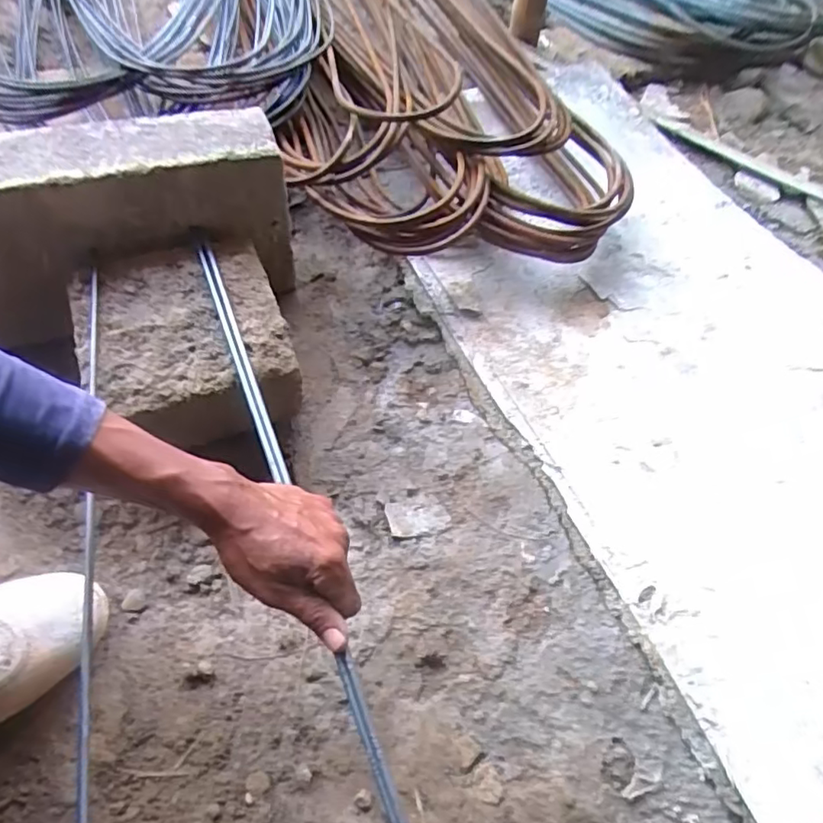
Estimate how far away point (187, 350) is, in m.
0.581
